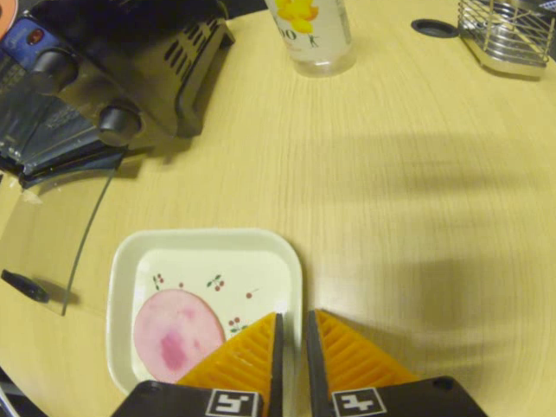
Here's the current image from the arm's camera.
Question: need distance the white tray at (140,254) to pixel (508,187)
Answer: ~27.2 cm

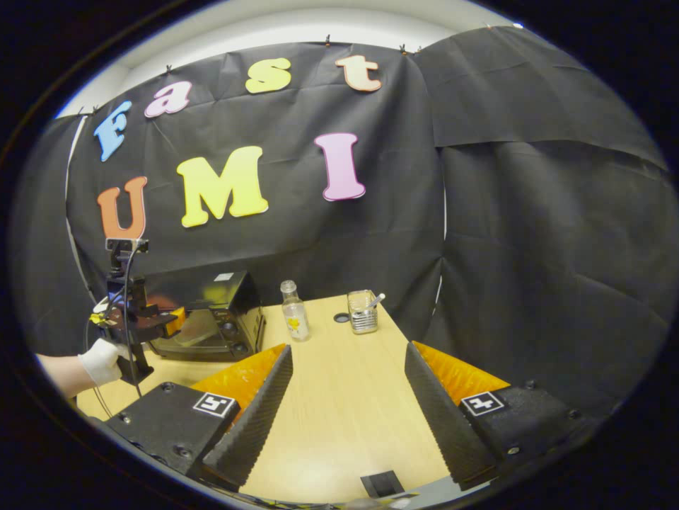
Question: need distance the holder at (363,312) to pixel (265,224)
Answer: ~50.5 cm

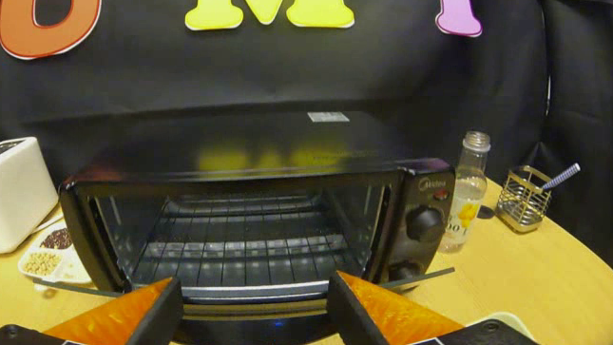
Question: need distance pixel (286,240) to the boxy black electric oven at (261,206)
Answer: ~8.6 cm

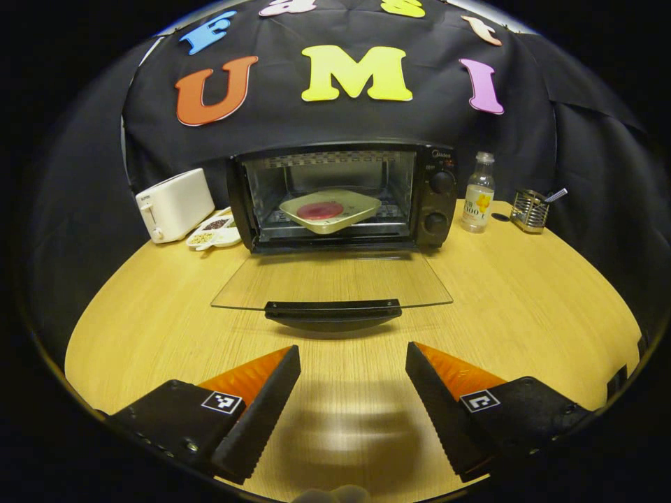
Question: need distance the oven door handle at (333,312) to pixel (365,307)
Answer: ~3.1 cm

